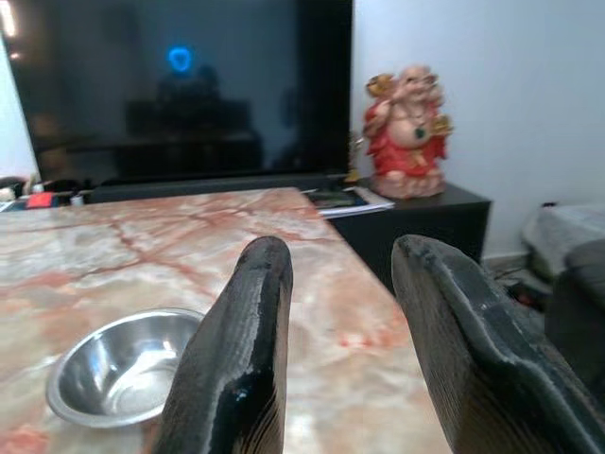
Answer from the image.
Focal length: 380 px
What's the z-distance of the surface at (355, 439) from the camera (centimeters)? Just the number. 27.1
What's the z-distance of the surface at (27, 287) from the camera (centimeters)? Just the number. 49.2
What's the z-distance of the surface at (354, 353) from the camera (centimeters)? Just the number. 35.7
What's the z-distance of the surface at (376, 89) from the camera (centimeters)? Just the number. 139.7
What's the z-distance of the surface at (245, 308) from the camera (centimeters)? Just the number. 6.6
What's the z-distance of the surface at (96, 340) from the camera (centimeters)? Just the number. 31.7
